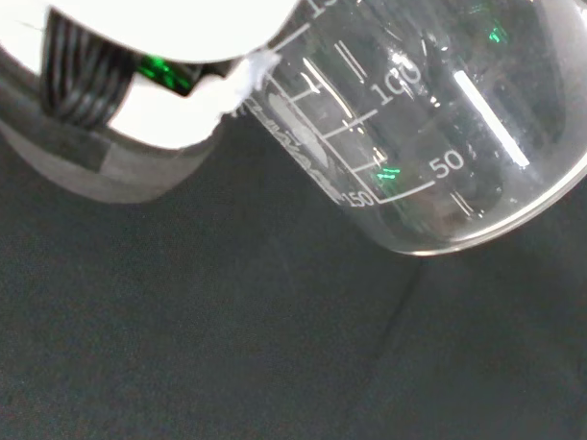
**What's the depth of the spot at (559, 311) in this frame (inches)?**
The depth of the spot at (559, 311) is 16.1 in.

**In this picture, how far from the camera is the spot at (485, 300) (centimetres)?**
Relative to the camera, the spot at (485, 300) sits at a depth of 36.6 cm.

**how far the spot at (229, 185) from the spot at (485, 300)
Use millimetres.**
The distance of the spot at (229, 185) from the spot at (485, 300) is about 191 mm.

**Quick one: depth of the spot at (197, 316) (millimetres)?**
In this image, the depth of the spot at (197, 316) is roughly 259 mm.

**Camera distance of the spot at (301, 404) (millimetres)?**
The spot at (301, 404) lies at roughly 292 mm from the camera.

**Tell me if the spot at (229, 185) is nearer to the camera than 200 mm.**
No

